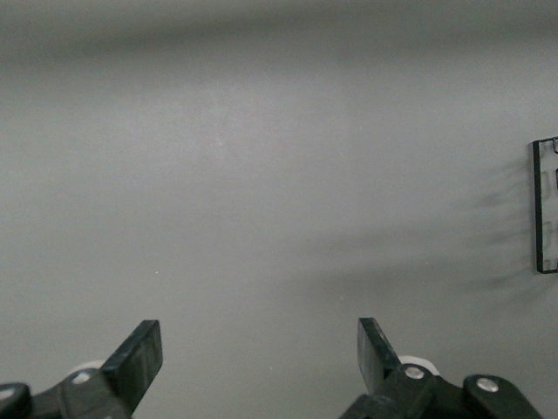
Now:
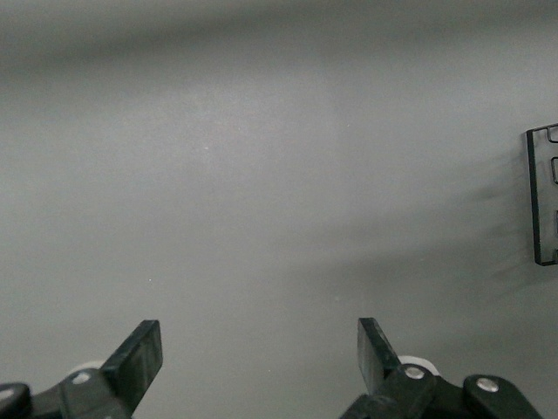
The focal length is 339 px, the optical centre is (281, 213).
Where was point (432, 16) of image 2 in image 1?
[447, 26]
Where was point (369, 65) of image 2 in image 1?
[384, 71]
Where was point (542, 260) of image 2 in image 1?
[544, 268]
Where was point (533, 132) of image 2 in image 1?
[539, 142]
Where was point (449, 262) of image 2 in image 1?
[453, 266]
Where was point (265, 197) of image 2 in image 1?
[276, 195]
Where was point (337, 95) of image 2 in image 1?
[352, 98]
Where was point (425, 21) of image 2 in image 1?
[440, 31]
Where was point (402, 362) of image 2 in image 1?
on the gripper
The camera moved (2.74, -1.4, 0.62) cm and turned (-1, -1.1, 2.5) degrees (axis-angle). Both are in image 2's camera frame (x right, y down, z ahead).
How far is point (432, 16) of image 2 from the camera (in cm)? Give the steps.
Match in image 1: (447, 26)
Lens distortion: small
With the camera's turn undone = (447, 26) rotated by (1, 1.1, -2.5) degrees = (448, 9)
Shift in x = 448 - 432 = 16 px
Pixels from centre = 448 - 281 = 167 px
Depth = (focal length · move right - pixels from centre · move ahead) / shift = (339 · 2.74 - 167 · 0.62) / 16 = (928.86 - 103.54) / 16 = 825.32 / 16 = 51.6 cm
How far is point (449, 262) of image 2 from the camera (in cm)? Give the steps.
Match in image 1: (453, 266)
Lens distortion: small
With the camera's turn undone = (453, 266) rotated by (1, 1.1, -2.5) degrees = (463, 253)
Shift in x = 463 - 449 = 14 px
Pixels from centre = 463 - 281 = 182 px
Depth = (focal length · move right - pixels from centre · move ahead) / shift = (339 · 2.74 - 182 · 0.62) / 14 = (928.86 - 112.84) / 14 = 816.02 / 14 = 58.3 cm
